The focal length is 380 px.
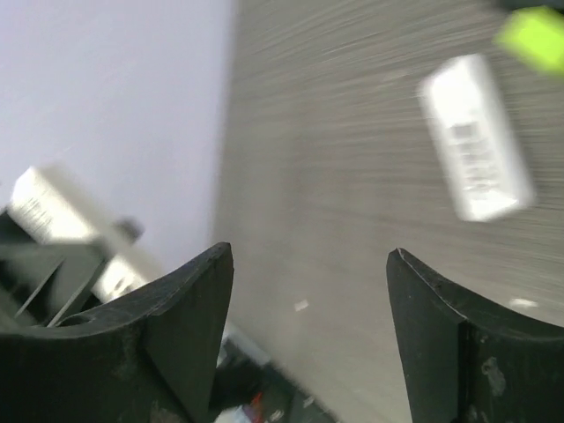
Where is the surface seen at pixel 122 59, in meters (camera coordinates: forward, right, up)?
(0.707, -0.284, 0.272)

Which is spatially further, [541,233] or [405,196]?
[405,196]

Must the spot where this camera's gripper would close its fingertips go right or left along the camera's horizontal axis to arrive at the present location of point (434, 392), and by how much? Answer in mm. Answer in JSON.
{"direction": "right", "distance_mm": 24}

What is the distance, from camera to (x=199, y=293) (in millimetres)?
106

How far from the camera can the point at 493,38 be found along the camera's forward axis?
0.283m

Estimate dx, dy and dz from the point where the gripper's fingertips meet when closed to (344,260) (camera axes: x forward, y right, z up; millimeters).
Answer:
(268, 58, -37)

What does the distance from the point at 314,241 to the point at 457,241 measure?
7.69 inches

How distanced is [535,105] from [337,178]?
0.218 m

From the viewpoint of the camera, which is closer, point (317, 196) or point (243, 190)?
point (317, 196)

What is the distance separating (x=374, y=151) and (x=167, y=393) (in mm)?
341

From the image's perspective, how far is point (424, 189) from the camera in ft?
1.090

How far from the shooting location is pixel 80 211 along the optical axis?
24.3cm

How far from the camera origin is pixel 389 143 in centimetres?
37.0

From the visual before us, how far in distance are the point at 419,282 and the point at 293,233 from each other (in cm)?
40.4

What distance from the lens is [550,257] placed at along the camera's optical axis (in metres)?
0.243

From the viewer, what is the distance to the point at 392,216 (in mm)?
363

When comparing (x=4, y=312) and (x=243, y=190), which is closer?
(x=4, y=312)

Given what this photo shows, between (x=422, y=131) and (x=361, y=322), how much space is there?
201 mm

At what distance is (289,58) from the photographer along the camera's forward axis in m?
0.531

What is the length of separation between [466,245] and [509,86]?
12.6 cm

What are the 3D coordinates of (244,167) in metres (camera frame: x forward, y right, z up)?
(0.629, -0.060, 0.071)

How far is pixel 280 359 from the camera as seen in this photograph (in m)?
0.515

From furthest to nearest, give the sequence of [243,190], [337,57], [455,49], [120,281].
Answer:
[243,190], [337,57], [455,49], [120,281]

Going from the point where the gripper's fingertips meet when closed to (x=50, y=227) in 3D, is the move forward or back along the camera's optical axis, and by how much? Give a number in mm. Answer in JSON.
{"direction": "forward", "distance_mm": 99}

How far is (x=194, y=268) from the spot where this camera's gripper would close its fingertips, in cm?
4.8

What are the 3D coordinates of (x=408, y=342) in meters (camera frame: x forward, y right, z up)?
(0.107, 0.037, -0.038)

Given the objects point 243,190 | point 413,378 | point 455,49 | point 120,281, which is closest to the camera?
point 413,378
